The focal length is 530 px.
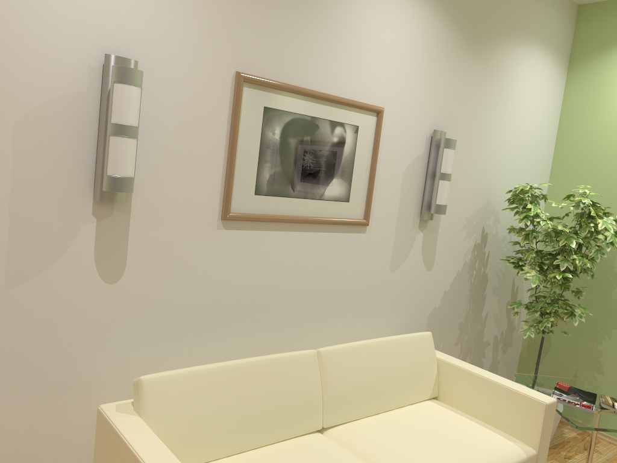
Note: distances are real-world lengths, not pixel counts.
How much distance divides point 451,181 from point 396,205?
1.81 feet

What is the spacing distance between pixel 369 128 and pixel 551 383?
6.53 feet

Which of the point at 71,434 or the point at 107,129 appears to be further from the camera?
the point at 71,434

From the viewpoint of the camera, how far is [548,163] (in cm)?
443

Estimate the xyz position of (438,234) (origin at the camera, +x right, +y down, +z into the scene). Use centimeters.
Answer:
(89, 2, 365)

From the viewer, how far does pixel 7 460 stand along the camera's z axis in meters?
2.13

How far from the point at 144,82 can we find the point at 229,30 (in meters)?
0.49

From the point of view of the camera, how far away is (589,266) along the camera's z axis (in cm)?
361

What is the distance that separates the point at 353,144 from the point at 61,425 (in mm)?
1996

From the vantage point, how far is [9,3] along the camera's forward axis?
1.88 meters

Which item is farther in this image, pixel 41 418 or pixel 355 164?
pixel 355 164

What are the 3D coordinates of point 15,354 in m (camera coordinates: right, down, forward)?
(-1.14, 0.48, 2.08)

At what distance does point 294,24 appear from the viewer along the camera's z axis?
265 cm

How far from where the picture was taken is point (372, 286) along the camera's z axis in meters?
3.31

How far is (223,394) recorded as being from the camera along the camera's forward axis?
7.49 ft

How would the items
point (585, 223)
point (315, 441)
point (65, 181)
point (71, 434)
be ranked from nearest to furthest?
point (65, 181) < point (71, 434) < point (315, 441) < point (585, 223)

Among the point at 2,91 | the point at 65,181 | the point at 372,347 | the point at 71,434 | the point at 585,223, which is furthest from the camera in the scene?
the point at 585,223

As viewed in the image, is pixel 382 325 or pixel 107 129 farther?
pixel 382 325

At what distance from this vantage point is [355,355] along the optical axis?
9.23 ft

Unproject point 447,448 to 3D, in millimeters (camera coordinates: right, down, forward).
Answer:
(672, 1046, 2574)

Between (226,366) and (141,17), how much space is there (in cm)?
150

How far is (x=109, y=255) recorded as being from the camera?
2251 mm

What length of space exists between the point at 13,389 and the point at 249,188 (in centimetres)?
132
